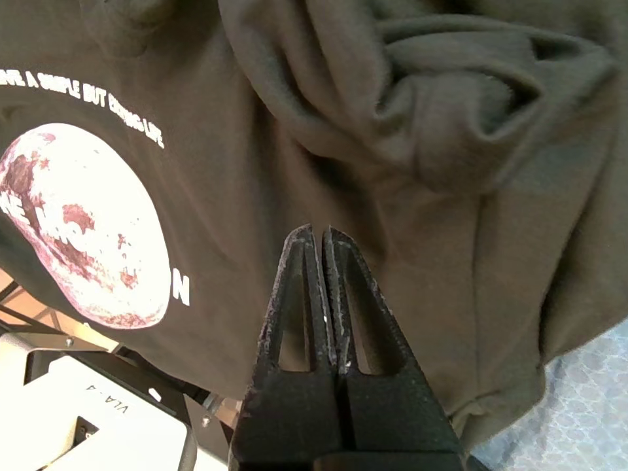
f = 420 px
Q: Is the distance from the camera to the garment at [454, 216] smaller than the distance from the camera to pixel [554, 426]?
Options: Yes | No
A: Yes
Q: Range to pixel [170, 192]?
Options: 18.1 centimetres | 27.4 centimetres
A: 18.1 centimetres
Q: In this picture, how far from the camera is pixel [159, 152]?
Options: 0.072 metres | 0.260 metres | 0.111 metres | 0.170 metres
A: 0.170 metres
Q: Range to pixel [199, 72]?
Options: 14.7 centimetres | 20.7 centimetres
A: 14.7 centimetres
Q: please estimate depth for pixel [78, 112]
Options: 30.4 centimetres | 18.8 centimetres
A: 18.8 centimetres
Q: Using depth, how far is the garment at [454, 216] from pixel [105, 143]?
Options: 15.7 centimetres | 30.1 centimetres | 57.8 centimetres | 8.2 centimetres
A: 15.7 centimetres
